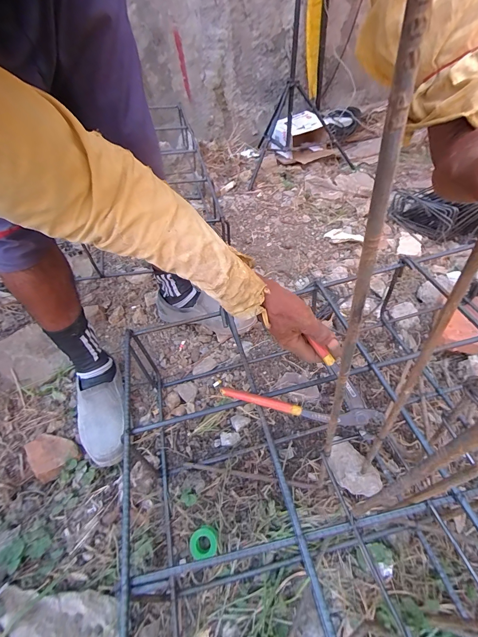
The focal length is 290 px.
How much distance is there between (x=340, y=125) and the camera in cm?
163.7

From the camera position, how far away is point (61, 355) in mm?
737

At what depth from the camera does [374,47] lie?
0.230 m

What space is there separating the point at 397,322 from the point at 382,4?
0.703 metres

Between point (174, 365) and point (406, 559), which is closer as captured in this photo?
point (406, 559)

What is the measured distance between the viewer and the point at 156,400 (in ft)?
2.190

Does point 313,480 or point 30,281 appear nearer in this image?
point 30,281

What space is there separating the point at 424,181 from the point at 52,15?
147.5cm

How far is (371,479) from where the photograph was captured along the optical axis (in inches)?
20.09

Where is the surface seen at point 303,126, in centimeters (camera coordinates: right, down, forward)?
(31.8, -94.2, 143.8)

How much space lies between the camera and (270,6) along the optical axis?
1.412 meters

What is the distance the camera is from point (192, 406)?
642mm

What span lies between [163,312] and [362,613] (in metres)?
0.685

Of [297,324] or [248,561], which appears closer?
[297,324]

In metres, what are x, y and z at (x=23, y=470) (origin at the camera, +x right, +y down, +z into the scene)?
(-0.433, 0.305, 0.590)

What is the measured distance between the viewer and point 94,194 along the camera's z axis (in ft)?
0.947

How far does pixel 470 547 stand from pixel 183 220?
65.7 centimetres

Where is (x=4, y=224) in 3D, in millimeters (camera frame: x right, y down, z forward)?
(-337, -135, 422)

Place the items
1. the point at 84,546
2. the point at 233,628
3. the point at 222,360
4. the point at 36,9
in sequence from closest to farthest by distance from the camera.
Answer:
the point at 36,9
the point at 233,628
the point at 84,546
the point at 222,360

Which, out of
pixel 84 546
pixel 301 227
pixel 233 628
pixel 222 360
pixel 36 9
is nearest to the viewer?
pixel 36 9

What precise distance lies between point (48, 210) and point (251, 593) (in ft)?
1.899

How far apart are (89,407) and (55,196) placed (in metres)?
0.473

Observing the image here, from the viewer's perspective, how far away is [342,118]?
5.352ft
